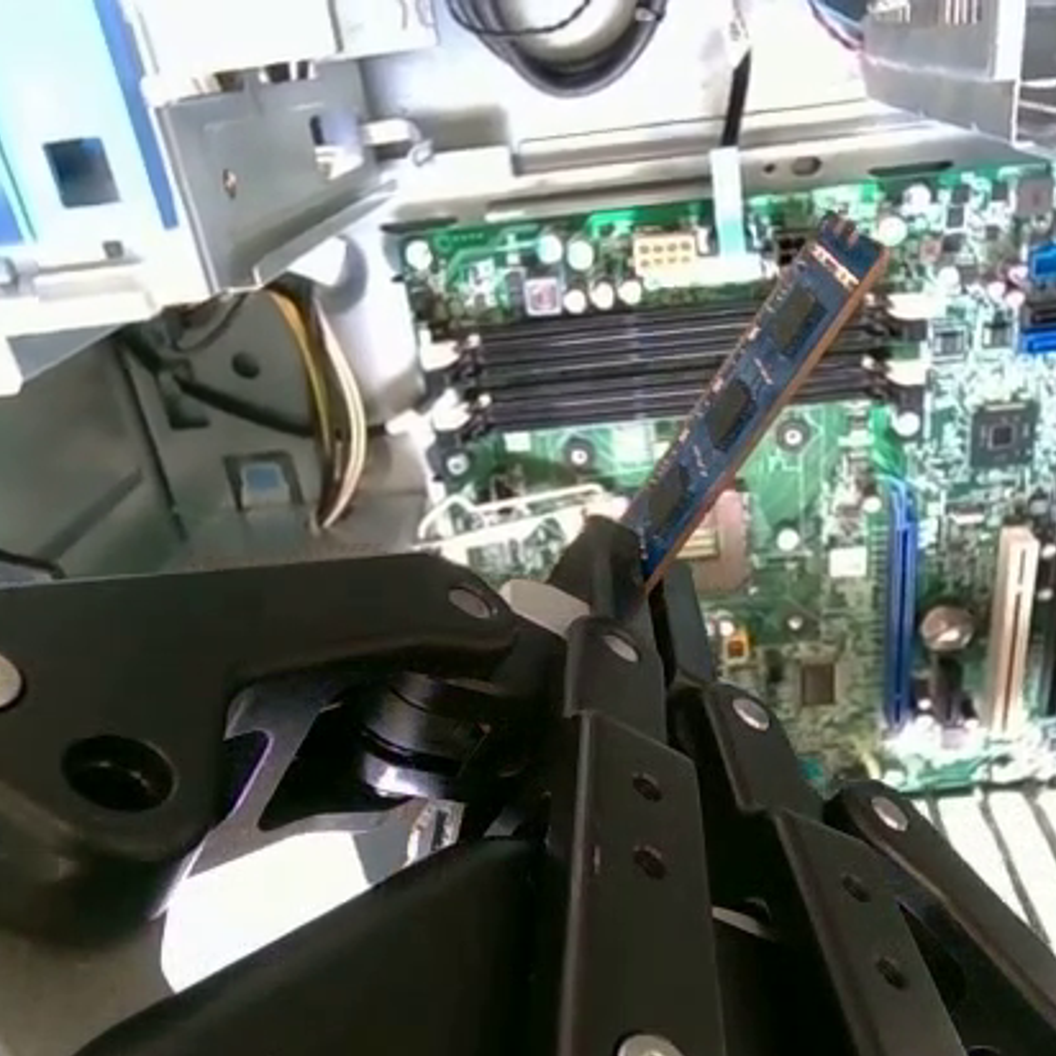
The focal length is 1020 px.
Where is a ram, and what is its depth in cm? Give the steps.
Pixel: (759, 383)
Edges: (638, 535), (861, 235)
Size in pixels = √((861 - 638)² + (535 - 235)²) = 374 px
True size ≈ 5.3 cm
Depth = focal length × true size / size in pixels = 1020 × 5.3 / 374 = 14.5 cm
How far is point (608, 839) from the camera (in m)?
0.083
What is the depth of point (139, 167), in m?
0.173
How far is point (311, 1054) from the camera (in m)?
0.062
